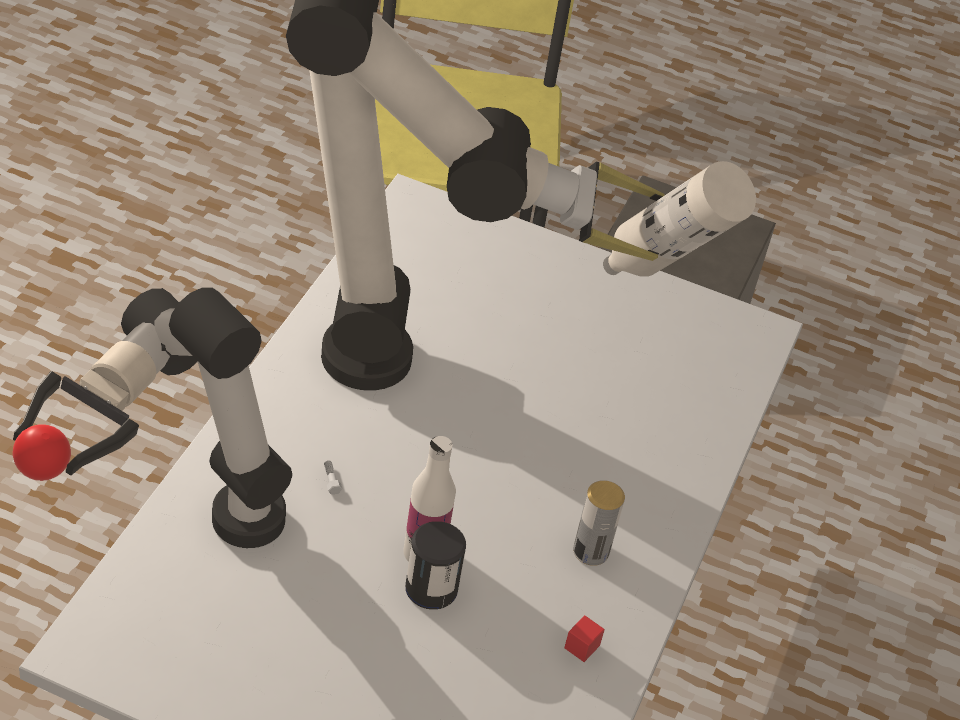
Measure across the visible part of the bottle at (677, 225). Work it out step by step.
Actual size ≈ 8.4 cm
Edge pixels: (661, 198), (692, 249)
Size in the image = √((692 − 661)² + (249 − 198)²) = 60 px
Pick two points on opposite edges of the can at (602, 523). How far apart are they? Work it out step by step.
Actual size ≈ 5.2 cm
Edge pixels: (581, 518), (616, 527)
Size in the image = √((616 − 581)² + (527 − 518)²) = 36 px
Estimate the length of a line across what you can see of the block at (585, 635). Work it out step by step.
Actual size ≈ 5.0 cm
Edge pixels: (573, 653), (595, 623)
Size in the image = √((595 − 573)² + (653 − 623)²) = 37 px
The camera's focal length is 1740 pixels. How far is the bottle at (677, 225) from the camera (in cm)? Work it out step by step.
Depth = focal length × actual size ÷ size in the image = 1740 × 8.4 ÷ 60 = 243.6 cm
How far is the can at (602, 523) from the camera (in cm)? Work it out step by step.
Depth = focal length × actual size ÷ size in the image = 1740 × 5.2 ÷ 36 = 251.3 cm
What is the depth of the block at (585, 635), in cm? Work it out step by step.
Depth = focal length × actual size ÷ size in the image = 1740 × 5.0 ÷ 37 = 235.1 cm
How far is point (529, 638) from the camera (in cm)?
239.0
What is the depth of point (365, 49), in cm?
224.3
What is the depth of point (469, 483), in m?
2.57
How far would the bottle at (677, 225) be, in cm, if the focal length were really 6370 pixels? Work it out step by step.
Depth = focal length × actual size ÷ size in the image = 6370 × 8.4 ÷ 60 = 891.8 cm
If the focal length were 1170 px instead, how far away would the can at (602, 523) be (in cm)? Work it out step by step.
Depth = focal length × actual size ÷ size in the image = 1170 × 5.2 ÷ 36 = 169.0 cm
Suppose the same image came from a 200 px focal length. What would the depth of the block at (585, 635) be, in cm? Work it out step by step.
Depth = focal length × actual size ÷ size in the image = 200 × 5.0 ÷ 37 = 27.0 cm
